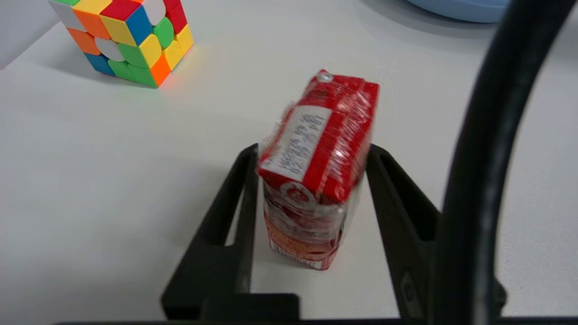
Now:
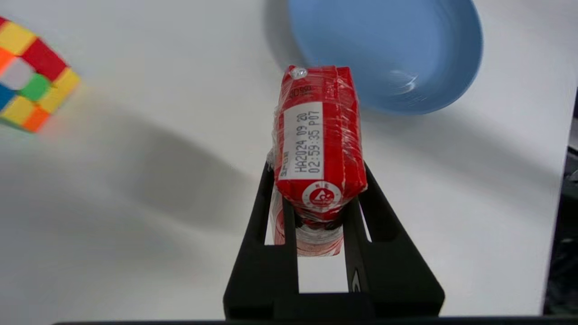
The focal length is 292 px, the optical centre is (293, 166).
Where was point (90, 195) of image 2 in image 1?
[217, 131]
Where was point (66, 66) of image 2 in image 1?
[185, 21]
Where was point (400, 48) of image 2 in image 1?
out of view
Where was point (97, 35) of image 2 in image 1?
[202, 12]
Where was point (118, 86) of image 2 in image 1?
[228, 43]
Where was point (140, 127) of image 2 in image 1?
[256, 70]
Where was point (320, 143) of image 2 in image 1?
moved
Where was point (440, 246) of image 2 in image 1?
out of view
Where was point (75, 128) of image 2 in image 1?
[193, 79]
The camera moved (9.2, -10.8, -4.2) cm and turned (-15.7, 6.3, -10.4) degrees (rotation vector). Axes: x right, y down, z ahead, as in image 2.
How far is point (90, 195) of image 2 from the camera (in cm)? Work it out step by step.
Same point in image 1: (217, 131)
Lens distortion: small
With the camera's turn undone = (217, 131) rotated by (15.7, -6.3, 10.4) degrees = (190, 24)
Disparity in y = 24 - 195 = -171 px
Pixels from centre = 24 - 166 = -142 px
Depth = (focal length · move down - pixels from centre · move ahead) / disparity = (292 · (-10.8) - (-142) · (-4.2)) / (-171) = (-3153.6 - 596.4) / (-171) = -3750 / (-171) = 21.9 cm
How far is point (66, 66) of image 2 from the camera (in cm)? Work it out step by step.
Same point in image 1: (185, 21)
Lens distortion: small
With the camera's turn undone = (185, 21) rotated by (15.7, -6.3, 10.4) degrees = (162, -137)
Disparity in y = -137 - 66 = -203 px
Pixels from centre = -137 - 166 = -303 px
Depth = (focal length · move down - pixels from centre · move ahead) / disparity = (292 · (-10.8) - (-303) · (-4.2)) / (-203) = (-3153.6 - 1272.6) / (-203) = -4426.2 / (-203) = 21.8 cm
